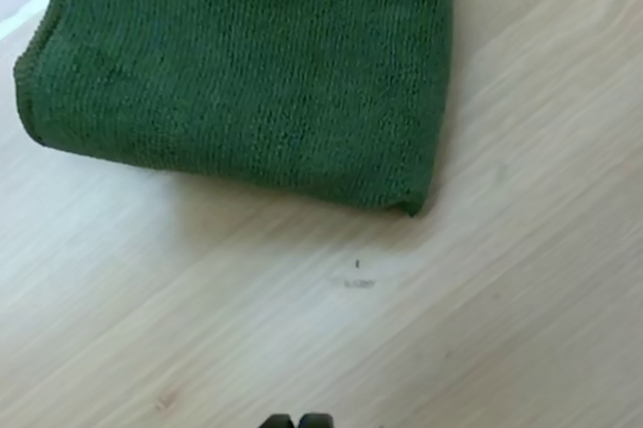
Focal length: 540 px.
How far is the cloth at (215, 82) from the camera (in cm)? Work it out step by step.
Real span ~ 16.1 cm
Endpoints: (16, 82), (447, 82)
Span in the image = 447 - 16 = 431 px
Depth = focal length * real span / span in the image = 540 * 16.1 / 431 = 20.2 cm
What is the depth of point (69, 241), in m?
0.246
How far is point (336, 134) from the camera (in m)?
0.207
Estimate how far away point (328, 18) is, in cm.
21.0
